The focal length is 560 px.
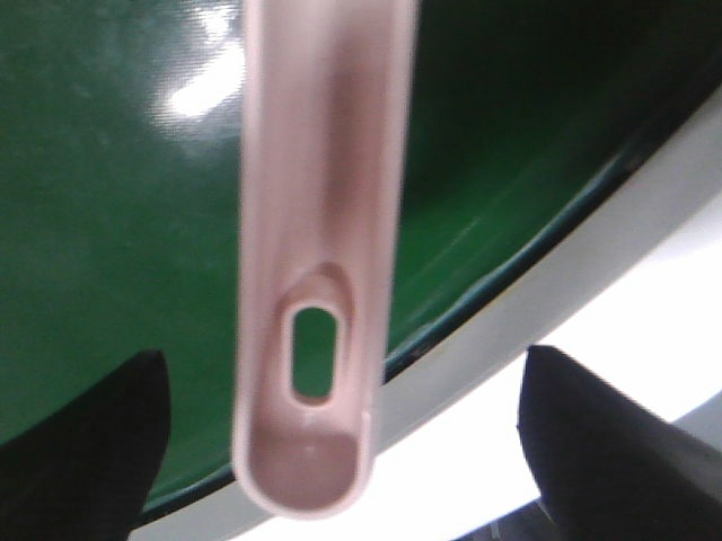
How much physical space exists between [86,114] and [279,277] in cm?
10.2

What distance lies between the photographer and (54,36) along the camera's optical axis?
0.171m

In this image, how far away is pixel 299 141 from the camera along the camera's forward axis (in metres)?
0.127

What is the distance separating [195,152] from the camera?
0.617 ft

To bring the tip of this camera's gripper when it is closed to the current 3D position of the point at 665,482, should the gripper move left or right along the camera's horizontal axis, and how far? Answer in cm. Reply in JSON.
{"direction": "right", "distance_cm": 4.0}

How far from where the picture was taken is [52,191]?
19.9 cm

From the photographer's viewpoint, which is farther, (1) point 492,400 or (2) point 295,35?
(1) point 492,400

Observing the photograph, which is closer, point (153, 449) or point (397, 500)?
point (153, 449)

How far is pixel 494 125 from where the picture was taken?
0.176 metres

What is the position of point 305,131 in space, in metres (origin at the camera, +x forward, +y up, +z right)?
(0.128, 0.026, -0.010)

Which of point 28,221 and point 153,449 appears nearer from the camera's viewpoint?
point 153,449

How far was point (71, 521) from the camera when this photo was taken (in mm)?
78

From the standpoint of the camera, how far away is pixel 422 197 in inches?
7.51

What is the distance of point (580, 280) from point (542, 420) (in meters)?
0.073

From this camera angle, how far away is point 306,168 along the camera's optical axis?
0.416 feet

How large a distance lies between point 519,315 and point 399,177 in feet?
0.198

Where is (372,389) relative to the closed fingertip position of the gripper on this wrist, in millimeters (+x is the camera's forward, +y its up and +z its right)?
(-1, -1, 5)

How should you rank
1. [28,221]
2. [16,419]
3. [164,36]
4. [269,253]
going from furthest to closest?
[16,419], [28,221], [164,36], [269,253]

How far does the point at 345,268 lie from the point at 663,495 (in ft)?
0.247

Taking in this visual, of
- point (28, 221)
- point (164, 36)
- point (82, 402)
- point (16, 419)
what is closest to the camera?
point (82, 402)

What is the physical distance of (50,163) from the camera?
194mm

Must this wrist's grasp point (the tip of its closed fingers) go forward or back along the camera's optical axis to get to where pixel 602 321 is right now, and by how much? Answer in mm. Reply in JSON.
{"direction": "forward", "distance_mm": 44}

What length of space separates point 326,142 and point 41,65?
0.107 meters

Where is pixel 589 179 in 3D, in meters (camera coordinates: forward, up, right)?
(0.184, 0.021, 0.079)

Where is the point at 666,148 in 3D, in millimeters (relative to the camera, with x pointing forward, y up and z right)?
(165, 28, 93)

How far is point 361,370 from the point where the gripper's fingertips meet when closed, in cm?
0.4
